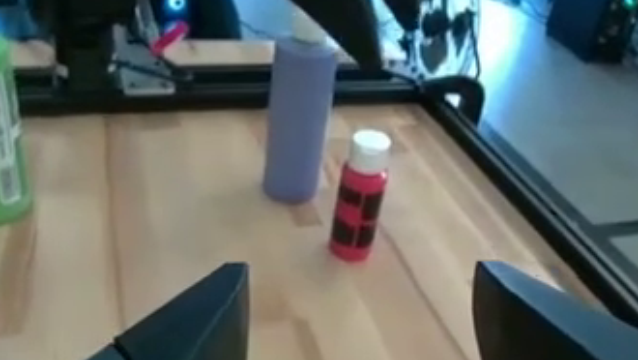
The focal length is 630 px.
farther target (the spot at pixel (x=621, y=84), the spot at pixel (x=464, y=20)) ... the spot at pixel (x=621, y=84)
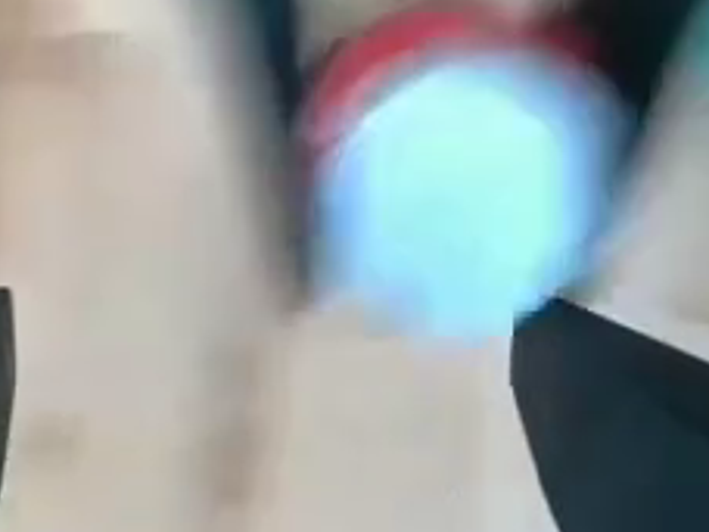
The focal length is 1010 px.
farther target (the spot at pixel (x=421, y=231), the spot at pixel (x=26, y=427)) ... the spot at pixel (x=26, y=427)
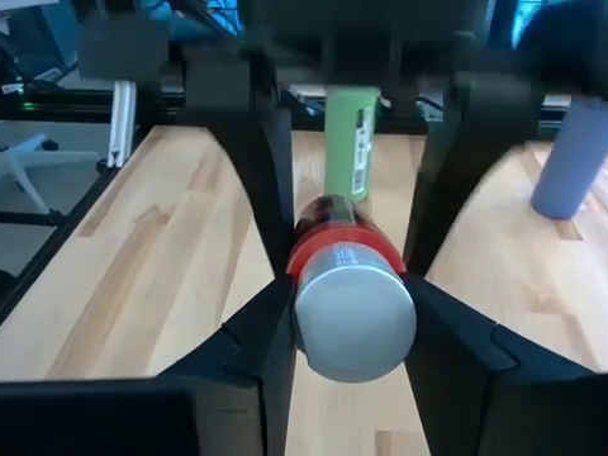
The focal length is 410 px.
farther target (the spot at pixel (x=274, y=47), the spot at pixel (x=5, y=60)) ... the spot at pixel (x=5, y=60)
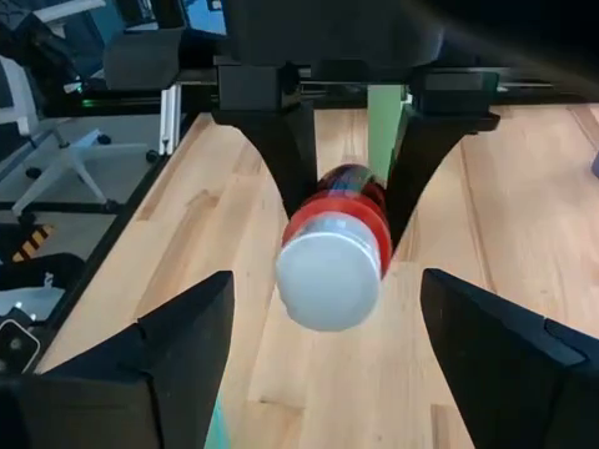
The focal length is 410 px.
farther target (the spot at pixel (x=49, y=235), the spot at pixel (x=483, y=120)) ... the spot at pixel (x=49, y=235)
